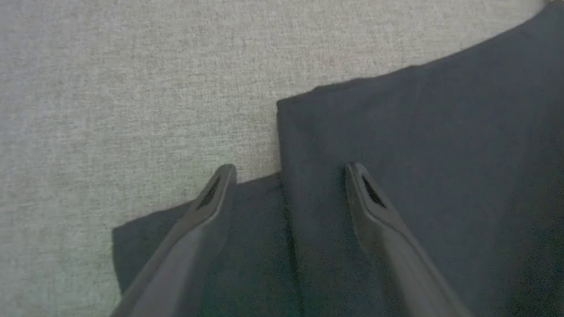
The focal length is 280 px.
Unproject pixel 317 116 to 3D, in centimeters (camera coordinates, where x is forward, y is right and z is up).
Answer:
(12.5, 1.6, 1.9)

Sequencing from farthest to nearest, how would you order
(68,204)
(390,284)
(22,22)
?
(22,22)
(68,204)
(390,284)

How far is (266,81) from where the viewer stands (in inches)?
5.24

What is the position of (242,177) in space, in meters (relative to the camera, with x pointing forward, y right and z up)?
(0.121, -0.018, -0.008)

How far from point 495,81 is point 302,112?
0.325 feet

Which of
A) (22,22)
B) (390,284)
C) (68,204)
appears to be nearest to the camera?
(390,284)

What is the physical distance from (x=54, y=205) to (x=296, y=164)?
0.11 metres

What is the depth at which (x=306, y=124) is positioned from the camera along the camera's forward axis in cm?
12.5

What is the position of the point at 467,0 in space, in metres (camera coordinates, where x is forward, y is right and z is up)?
(0.153, 0.105, 0.090)

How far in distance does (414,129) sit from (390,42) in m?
0.05

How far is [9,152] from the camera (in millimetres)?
122

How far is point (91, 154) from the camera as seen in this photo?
123mm

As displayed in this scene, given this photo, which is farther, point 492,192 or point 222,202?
point 492,192

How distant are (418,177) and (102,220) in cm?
13.8

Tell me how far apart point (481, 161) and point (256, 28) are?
0.13 meters

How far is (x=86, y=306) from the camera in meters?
0.11

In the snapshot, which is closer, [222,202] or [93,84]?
[222,202]

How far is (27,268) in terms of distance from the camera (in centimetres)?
11.1

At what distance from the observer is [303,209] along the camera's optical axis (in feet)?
0.38

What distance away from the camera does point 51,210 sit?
116 mm

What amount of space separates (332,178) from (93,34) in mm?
141

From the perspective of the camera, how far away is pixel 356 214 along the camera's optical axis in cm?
10.1

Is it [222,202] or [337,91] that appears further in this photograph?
[337,91]
